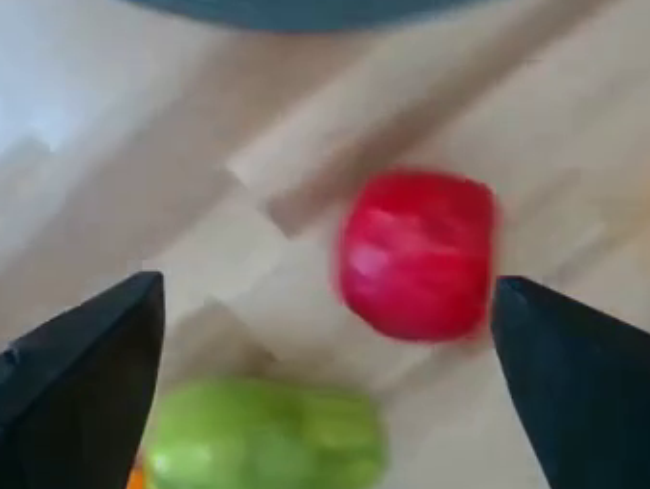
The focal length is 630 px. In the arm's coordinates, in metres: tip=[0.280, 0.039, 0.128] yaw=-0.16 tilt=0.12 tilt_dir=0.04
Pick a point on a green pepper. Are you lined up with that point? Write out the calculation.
Green pepper: pixel (264, 451)
Where the gripper would land: (271, 129)
Error right in the picture ≈ -0.008 m
Error up in the picture ≈ -0.115 m
Picture right, in the arm's axes = (cos(yaw), sin(yaw)) = (cos(-0.16), sin(-0.16)) = (0.987, -0.159)
Picture up, in the arm's axes = (-sin(yaw), cos(yaw)) = (0.159, 0.987)
Move = error right × picture right + error up × picture up = -0.008 × (0.987, -0.159) + (-0.115) × (0.159, 0.987) = (-0.026, -0.112) m
New position = tip + move = (0.280, 0.039) + (-0.026, -0.112) = (0.254, -0.073) m
Distance to move = √((-0.026)² + (-0.112)²) = 0.115 m
Lined up (within 0.02 m)? 0.115 ≥ 0.02, so no
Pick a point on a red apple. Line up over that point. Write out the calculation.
Red apple: pixel (416, 253)
Where the gripper would land: (271, 129)
Error right in the picture ≈ 0.045 m
Error up in the picture ≈ -0.032 m
Picture right, in the arm's axes = (cos(yaw), sin(yaw)) = (cos(-0.16), sin(-0.16)) = (0.987, -0.159)
Picture up, in the arm's axes = (-sin(yaw), cos(yaw)) = (0.159, 0.987)
Move = error right × picture right + error up × picture up = 0.045 × (0.987, -0.159) + (-0.032) × (0.159, 0.987) = (0.039, -0.039) m
New position = tip + move = (0.280, 0.039) + (0.039, -0.039) = (0.319, 0.000) m
Distance to move = √(0.039² + (-0.039)²) = 0.055 m
Lined up already (within 0.02 m)? 0.055 ≥ 0.02, so no
